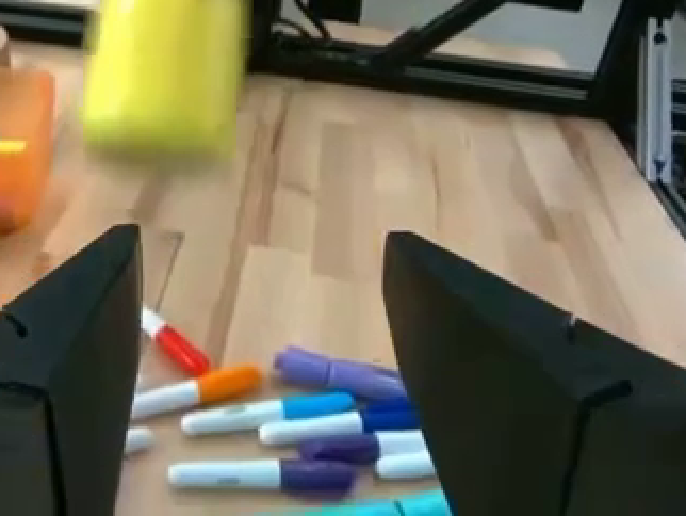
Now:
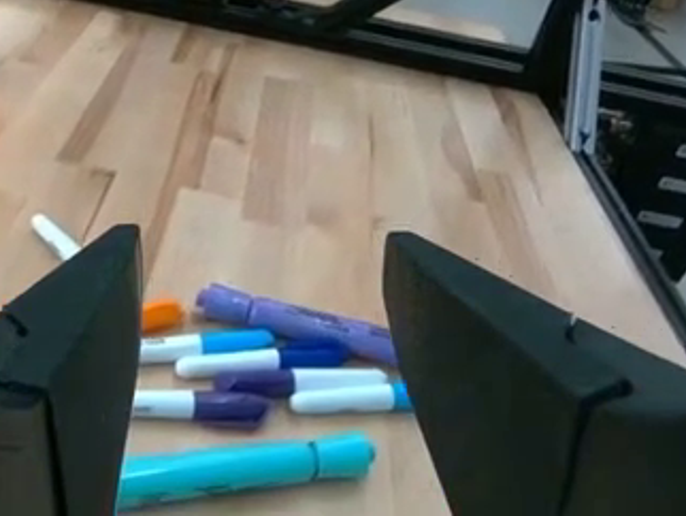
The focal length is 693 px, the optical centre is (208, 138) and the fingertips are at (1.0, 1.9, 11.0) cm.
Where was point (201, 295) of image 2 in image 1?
[278, 357]
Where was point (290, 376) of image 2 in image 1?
[374, 440]
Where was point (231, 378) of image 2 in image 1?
[315, 444]
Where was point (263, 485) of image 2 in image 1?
out of view
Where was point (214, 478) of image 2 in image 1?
out of view
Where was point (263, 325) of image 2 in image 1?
[342, 387]
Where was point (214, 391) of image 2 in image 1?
[299, 459]
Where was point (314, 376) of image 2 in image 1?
[397, 439]
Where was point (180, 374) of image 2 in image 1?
[263, 441]
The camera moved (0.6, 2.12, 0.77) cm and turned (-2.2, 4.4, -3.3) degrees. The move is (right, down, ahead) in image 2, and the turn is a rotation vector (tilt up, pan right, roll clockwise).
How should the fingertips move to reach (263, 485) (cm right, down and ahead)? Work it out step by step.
In image 1: out of view, so can't triangulate
Depth by eye ≈ 28.4 cm
Right of the camera = (x − centre x) × depth ÷ focal length = (263 − 208) × 28.4 ÷ 693 = 2.3 cm
Down from the camera = (y − centre y) × depth ÷ focal length = (485 − 138) × 28.4 ÷ 693 = 14.2 cm
From the fingertips = (right, down, depth) − fingertips = (2.3, 14.2, 28.4) − (1.0, 1.9, 11.0) = (1.3, 12.3, 17.4) cm
Would closing now pinch that exact spot? no
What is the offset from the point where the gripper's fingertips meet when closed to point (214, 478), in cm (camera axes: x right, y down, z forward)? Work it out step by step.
In image 1: out of view, so can't triangulate
Depth by eye ≈ 27.6 cm
Right of the camera ≈ 0.2 cm
Down from the camera ≈ 13.7 cm
From the fingertips = (right, down, depth) − fingertips = (0.2, 13.7, 27.6) − (1.0, 1.9, 11.0) = (-0.8, 11.8, 16.6) cm
Would closing now pinch that exact spot? no
